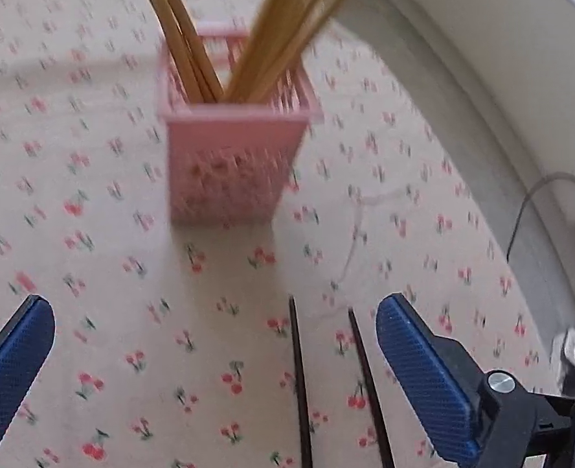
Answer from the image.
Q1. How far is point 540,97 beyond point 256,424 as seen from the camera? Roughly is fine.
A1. 17 inches.

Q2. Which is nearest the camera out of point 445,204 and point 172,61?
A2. Should be point 172,61.

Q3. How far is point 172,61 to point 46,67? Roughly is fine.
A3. approx 7 inches

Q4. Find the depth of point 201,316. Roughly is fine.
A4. About 9 inches.

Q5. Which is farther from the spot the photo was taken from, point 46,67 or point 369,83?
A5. Point 369,83 is more distant.

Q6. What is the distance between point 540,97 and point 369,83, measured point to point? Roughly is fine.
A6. Straight line: 20 inches.

